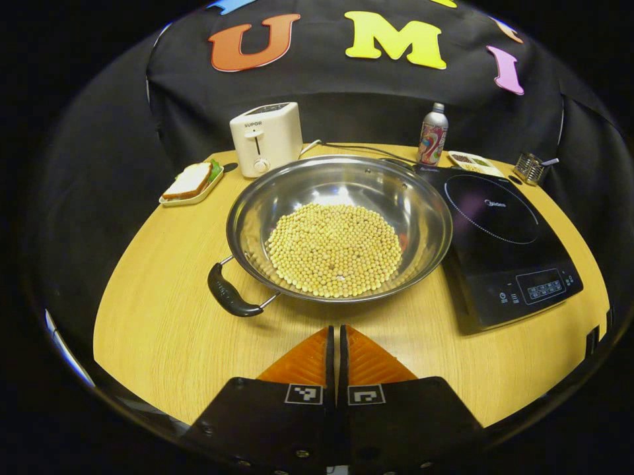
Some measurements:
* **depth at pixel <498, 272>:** 16.6cm
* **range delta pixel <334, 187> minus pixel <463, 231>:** 10.4cm
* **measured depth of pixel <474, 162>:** 42.5cm
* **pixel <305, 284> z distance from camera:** 22.6cm
